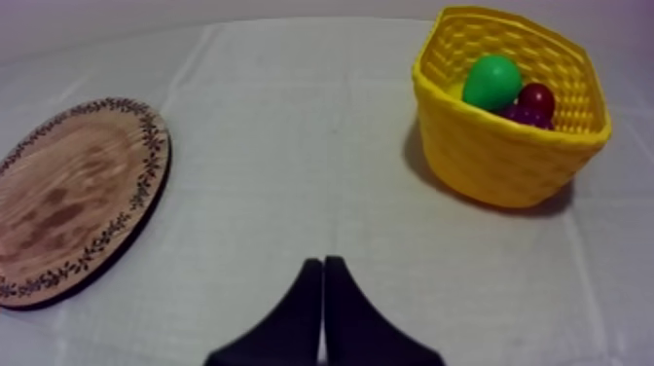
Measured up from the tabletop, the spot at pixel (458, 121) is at 89 millimetres.
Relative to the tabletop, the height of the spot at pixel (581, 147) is 96 millimetres.
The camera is 261 millimetres above the tabletop.
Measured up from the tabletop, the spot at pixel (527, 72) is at 40 millimetres.
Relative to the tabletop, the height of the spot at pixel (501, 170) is 54 millimetres.
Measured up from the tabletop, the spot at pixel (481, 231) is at 0 millimetres.
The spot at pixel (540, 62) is 57 millimetres above the tabletop.
